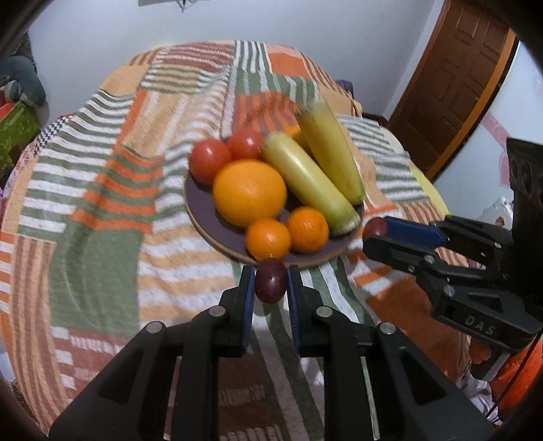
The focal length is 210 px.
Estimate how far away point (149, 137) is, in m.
0.236
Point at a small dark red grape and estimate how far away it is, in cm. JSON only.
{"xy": [270, 281], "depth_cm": 11.0}
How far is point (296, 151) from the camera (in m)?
0.183
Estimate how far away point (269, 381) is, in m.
0.109
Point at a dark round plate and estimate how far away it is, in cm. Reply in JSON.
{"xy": [225, 236], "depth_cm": 16.6}
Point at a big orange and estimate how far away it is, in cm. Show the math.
Pixel: (249, 192)
Endpoints: (215, 202), (283, 179)
Span in the image = sqrt((283 - 215)**2 + (202 - 179)**2) = 72 px
Physical span ~ 5.9 cm
Distance = focal length * physical span / span in the image = 210 * 5.9 / 72 = 17.2 cm
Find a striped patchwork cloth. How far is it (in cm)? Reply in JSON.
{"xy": [102, 251], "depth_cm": 13.7}
